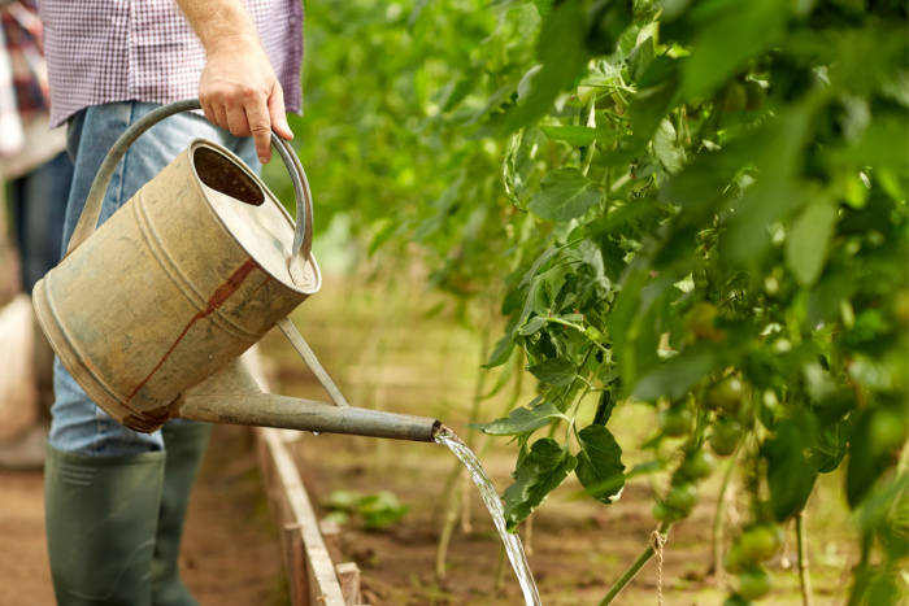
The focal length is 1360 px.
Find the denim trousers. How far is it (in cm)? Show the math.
Position in the image: (124, 184)
Edges: (82, 454), (144, 104)
Size in pixels = √((144 - 82)² + (454 - 104)²) = 355 px
Physical size ≈ 42.7 cm
Distance from the camera = focal length × physical size / size in pixels = 1360 × 42.7 / 355 = 163.6 cm
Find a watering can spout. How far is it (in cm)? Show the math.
Position in the image: (290, 410)
Edges: (183, 395), (438, 431)
Size in pixels = √((438 - 183)² + (431 - 395)²) = 258 px
Physical size ≈ 27.1 cm
Distance from the camera = focal length × physical size / size in pixels = 1360 × 27.1 / 258 = 142.9 cm
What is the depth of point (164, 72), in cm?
161.2
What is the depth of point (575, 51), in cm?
104.0
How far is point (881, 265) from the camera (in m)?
1.023
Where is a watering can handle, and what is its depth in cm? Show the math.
Position in the image: (188, 107)
Edges: (100, 169), (311, 205)
Size in pixels = √((311 - 100)² + (205 - 169)²) = 214 px
Physical size ≈ 23.5 cm
Distance from the camera = focal length × physical size / size in pixels = 1360 × 23.5 / 214 = 149.3 cm
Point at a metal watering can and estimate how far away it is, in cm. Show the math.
Position in the image: (192, 299)
Edges: (87, 201), (430, 439)
Size in pixels = √((430 - 87)² + (439 - 201)²) = 417 px
Physical size ≈ 43.8 cm
Distance from the camera = focal length × physical size / size in pixels = 1360 × 43.8 / 417 = 142.8 cm
